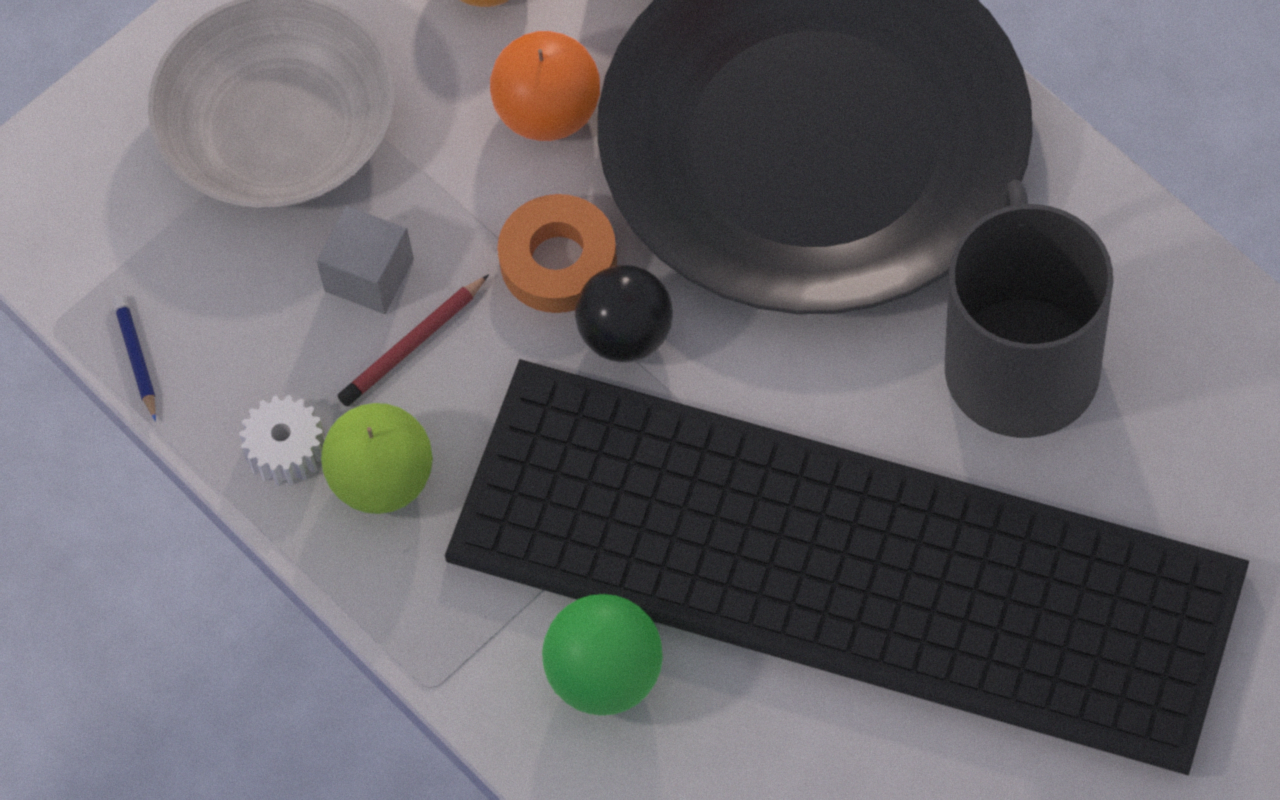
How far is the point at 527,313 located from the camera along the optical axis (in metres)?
2.21

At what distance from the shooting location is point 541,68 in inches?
86.99

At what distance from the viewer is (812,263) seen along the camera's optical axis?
86.76 inches

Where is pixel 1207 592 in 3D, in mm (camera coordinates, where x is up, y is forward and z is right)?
(-107, 2093, 316)

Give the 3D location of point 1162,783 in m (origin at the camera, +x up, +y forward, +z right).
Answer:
(-0.211, 2.062, 0.287)

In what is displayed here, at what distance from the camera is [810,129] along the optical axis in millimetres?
2248

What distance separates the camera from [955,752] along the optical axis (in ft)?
6.81

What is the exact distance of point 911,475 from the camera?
6.998ft

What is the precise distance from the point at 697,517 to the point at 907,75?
0.32 m

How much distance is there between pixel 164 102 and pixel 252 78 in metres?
0.06

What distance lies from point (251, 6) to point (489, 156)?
0.17 meters

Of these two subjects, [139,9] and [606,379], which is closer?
[606,379]

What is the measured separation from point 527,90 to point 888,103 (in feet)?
0.72

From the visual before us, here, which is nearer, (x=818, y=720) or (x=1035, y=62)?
(x=818, y=720)

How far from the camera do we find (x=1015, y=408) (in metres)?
2.12

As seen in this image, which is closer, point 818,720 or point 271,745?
point 818,720

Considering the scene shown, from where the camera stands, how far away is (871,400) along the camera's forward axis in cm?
217.2
